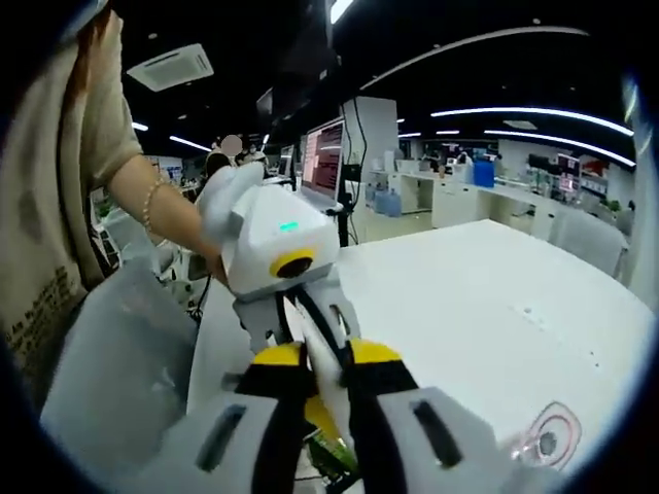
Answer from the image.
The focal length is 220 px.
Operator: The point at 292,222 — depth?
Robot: about 11.0 cm
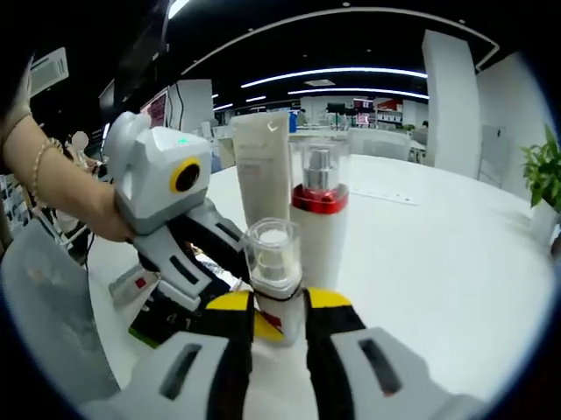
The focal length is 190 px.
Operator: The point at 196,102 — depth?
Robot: about 382.2 cm
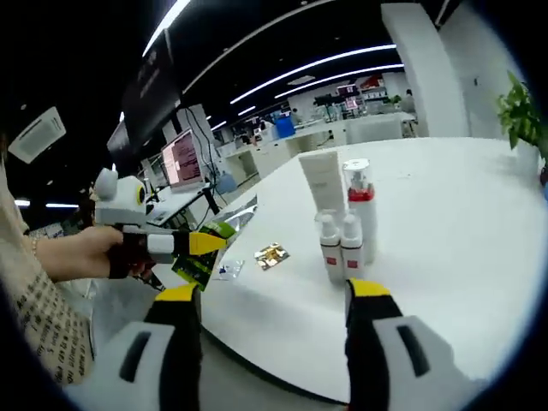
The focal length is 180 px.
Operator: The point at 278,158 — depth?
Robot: about 285.8 cm
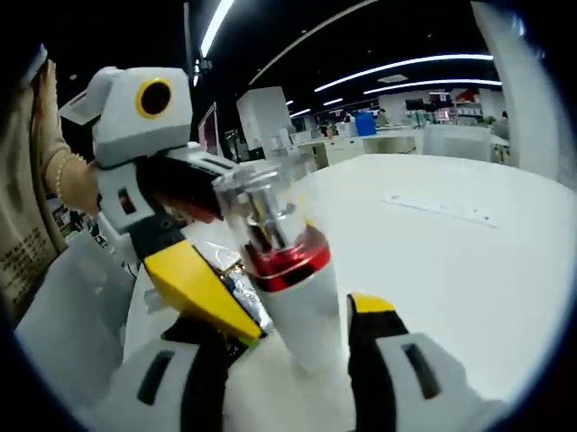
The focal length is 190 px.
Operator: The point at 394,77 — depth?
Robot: about 353.8 cm
